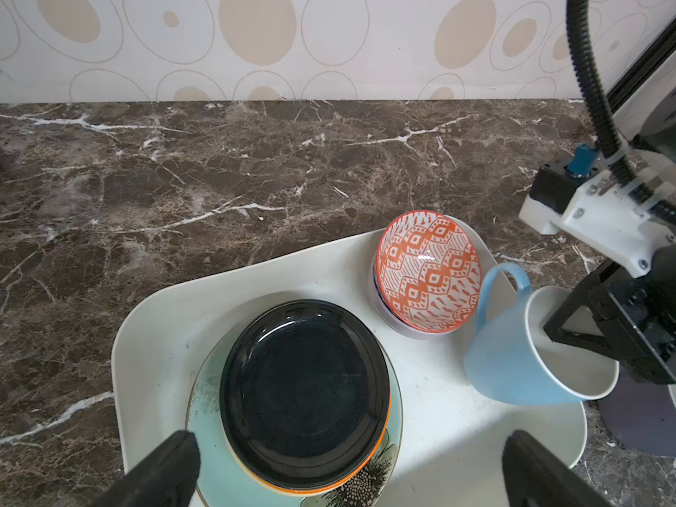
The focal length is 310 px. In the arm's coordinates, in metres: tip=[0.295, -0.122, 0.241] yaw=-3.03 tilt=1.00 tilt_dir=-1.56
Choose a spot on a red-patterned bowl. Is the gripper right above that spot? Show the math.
Red-patterned bowl: pixel (426, 270)
Spot straight below the gripper: (312, 461)
Offset right in the picture ≈ 0.118 m
Offset up in the picture ≈ 0.175 m
Picture right, in the arm's axes = (cos(yaw), sin(yaw)) = (cos(-3.03), sin(-3.03)) = (-0.994, -0.111)
Picture up, in the arm's axes = (-sin(yaw), cos(yaw)) = (0.111, -0.994)
Move = offset right × picture right + offset up × picture up = 0.118 × (-0.994, -0.111) + 0.175 × (0.111, -0.994) = (-0.098, -0.187) m
New position = tip + move = (0.295, -0.122) + (-0.098, -0.187) = (0.197, -0.309) m
Length of the move = √((-0.098)² + (-0.187)²) = 0.211 m
Lined up (within 0.02 m)? 0.211 ≥ 0.02, so no
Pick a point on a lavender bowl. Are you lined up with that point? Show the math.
Lavender bowl: pixel (410, 332)
Spot straight below the gripper: (312, 461)
Offset right in the picture ≈ 0.089 m
Offset up in the picture ≈ 0.103 m
Picture right, in the arm's axes = (cos(yaw), sin(yaw)) = (cos(-3.03), sin(-3.03)) = (-0.994, -0.111)
Picture up, in the arm's axes = (-sin(yaw), cos(yaw)) = (0.111, -0.994)
Move = offset right × picture right + offset up × picture up = 0.089 × (-0.994, -0.111) + 0.103 × (0.111, -0.994) = (-0.077, -0.112) m
New position = tip + move = (0.295, -0.122) + (-0.077, -0.112) = (0.218, -0.234) m
Length of the move = √((-0.077)² + (-0.112)²) = 0.136 m
Lined up (within 0.02 m)? 0.136 ≥ 0.02, so no
